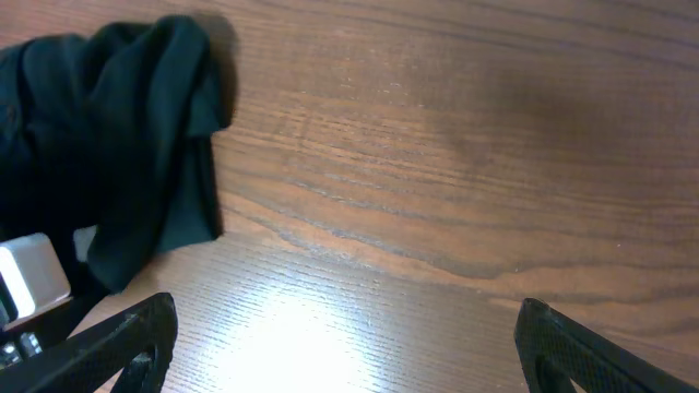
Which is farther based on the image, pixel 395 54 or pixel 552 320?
pixel 395 54

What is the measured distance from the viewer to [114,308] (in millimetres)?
315

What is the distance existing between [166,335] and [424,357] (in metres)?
0.219

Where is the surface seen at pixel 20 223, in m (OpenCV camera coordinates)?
(-0.232, 0.020, 0.250)

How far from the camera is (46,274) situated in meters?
0.198

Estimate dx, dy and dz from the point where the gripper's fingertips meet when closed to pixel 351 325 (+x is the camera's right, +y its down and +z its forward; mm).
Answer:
(4, 67, 181)

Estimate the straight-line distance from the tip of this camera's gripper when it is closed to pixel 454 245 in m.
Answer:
0.190

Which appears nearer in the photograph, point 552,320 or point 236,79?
point 552,320

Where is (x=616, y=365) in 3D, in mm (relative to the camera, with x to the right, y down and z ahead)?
(48, 30, 62)

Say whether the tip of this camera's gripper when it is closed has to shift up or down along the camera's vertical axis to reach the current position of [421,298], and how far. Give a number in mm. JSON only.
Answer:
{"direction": "down", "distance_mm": 43}

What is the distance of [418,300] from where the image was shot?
0.268 meters

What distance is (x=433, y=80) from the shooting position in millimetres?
279

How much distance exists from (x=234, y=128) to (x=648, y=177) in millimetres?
319

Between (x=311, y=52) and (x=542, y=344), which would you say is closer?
(x=542, y=344)

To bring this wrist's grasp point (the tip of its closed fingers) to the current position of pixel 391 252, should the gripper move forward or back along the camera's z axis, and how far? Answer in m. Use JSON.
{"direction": "forward", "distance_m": 0.180}

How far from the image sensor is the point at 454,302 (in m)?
0.263

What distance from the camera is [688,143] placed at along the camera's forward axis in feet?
0.798

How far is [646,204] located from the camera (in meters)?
0.245

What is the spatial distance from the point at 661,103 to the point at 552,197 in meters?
0.099

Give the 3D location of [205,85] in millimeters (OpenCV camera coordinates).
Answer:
(-120, -93, 301)

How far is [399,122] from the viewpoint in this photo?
0.282 meters

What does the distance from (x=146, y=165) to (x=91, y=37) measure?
0.131 m

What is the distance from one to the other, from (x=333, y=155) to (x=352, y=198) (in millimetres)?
38

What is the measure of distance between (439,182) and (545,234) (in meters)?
0.084

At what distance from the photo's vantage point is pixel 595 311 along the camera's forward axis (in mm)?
245
